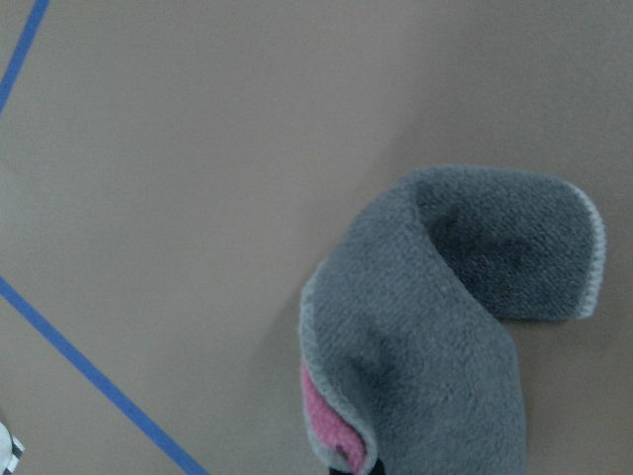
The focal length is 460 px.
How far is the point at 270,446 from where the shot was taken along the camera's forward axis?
0.772ft

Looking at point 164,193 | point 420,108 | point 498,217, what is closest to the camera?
point 498,217

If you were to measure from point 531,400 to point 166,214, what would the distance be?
0.643ft

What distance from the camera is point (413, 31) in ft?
0.649

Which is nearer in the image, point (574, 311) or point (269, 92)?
point (574, 311)

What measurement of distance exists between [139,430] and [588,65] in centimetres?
28.5

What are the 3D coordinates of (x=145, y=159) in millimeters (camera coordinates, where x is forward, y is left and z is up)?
(246, 92, 41)

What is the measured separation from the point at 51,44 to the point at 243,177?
0.145m

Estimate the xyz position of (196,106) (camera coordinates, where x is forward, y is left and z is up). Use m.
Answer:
(0.234, 0.062, 0.066)

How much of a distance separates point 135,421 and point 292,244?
0.466ft

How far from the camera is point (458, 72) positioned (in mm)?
193

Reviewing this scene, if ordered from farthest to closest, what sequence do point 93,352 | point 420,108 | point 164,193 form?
point 93,352
point 164,193
point 420,108

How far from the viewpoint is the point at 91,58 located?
253 millimetres

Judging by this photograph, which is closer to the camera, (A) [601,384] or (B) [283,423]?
(A) [601,384]

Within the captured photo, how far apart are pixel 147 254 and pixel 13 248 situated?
10.1 centimetres

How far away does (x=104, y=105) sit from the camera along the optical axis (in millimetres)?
252

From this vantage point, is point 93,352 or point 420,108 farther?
point 93,352

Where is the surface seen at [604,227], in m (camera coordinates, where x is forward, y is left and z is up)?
(0.179, -0.112, 0.004)

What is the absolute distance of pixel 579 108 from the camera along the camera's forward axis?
0.180m

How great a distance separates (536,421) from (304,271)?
0.394 feet

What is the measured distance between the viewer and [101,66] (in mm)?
252

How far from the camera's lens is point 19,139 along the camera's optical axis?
275mm

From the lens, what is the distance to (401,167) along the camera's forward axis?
203 millimetres
